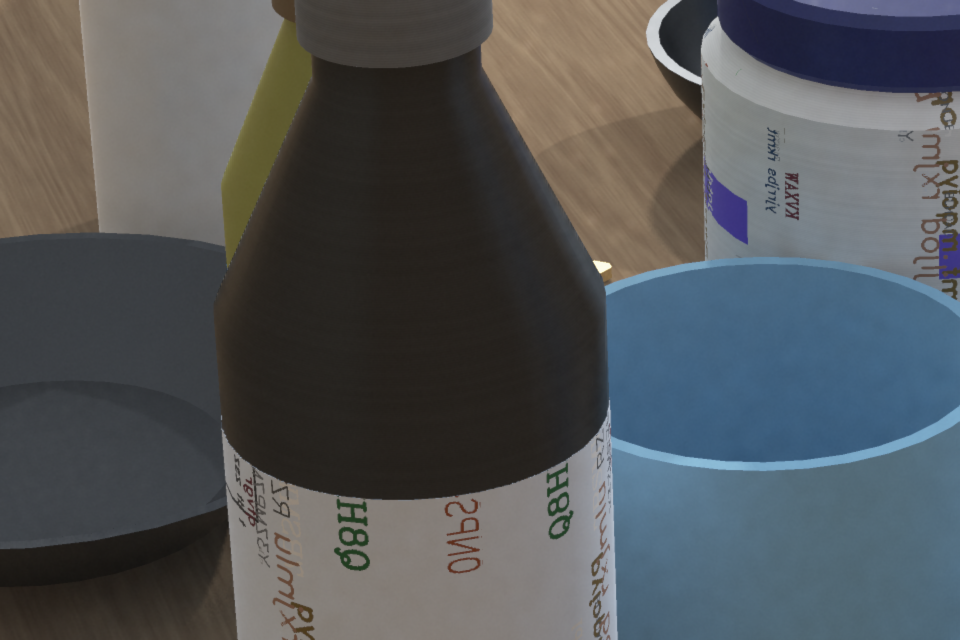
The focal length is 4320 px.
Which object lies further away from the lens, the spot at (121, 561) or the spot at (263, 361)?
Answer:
The spot at (121, 561).
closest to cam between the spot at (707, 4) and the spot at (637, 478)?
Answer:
The spot at (637, 478).
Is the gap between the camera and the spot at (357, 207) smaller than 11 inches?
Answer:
No.
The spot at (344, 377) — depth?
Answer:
25.7 inches.
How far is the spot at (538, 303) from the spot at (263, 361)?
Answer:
1.7 inches.
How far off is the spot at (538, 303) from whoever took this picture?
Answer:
25.9 inches.
